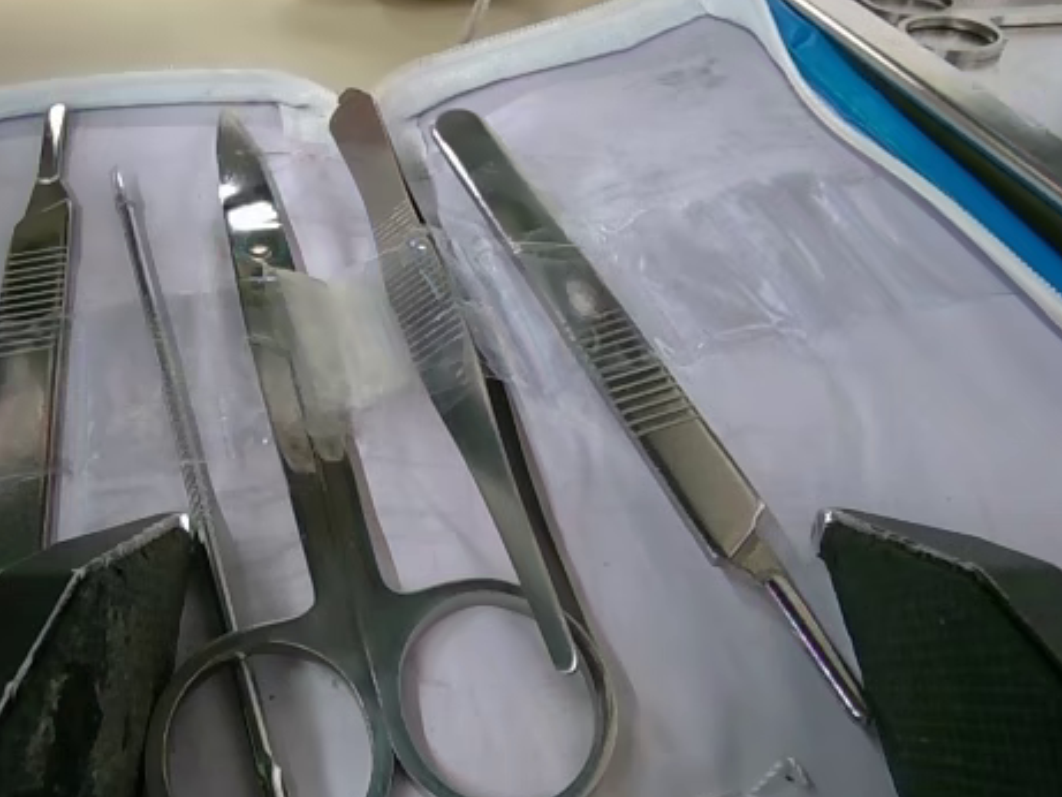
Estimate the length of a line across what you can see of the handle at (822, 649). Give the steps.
Real size ≈ 1.7 cm
Edge pixels: (774, 575), (868, 719)
Apparent size = √((868 − 774)² + (719 − 575)²) = 172 px
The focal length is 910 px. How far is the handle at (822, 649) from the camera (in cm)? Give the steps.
Depth = focal length × real size / apparent size = 910 × 1.7 / 172 = 9.0 cm
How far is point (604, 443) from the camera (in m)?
0.11
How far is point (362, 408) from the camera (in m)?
0.12
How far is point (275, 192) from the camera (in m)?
0.15
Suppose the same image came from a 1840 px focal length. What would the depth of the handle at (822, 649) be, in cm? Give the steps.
Depth = focal length × real size / apparent size = 1840 × 1.7 / 172 = 18.2 cm
